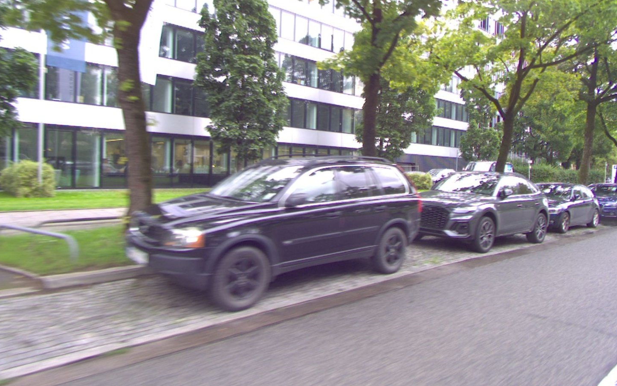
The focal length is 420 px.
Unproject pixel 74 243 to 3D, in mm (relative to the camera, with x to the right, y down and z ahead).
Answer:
(-3561, 741, 6282)

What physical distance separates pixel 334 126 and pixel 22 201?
29.1m

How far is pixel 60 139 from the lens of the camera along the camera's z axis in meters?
25.0

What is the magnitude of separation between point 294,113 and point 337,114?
4.41 meters

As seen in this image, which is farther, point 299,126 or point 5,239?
point 299,126

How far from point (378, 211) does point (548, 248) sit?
5.25 meters

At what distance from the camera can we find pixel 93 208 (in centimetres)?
1103

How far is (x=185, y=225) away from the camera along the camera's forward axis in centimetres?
454

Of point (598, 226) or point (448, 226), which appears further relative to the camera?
point (598, 226)

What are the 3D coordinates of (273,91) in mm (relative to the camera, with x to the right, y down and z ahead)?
(-2194, -6045, 25827)

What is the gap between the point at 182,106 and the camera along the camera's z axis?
32.2m

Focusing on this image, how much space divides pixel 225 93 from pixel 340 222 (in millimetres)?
19849

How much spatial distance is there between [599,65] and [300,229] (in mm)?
24101

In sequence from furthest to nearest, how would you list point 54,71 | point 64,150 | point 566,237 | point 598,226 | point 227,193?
point 64,150 > point 54,71 > point 598,226 > point 566,237 > point 227,193

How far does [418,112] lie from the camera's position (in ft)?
111

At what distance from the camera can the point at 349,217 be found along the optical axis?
19.4 ft

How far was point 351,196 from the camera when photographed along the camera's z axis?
6.38 metres

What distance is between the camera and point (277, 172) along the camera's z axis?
6.95 m

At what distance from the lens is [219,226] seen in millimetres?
4477

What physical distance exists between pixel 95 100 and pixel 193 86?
5.46m

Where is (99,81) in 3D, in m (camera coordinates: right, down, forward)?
(-11.68, -5.98, 22.79)

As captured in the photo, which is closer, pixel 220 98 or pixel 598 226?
pixel 598 226

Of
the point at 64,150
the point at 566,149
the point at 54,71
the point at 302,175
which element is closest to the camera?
the point at 302,175
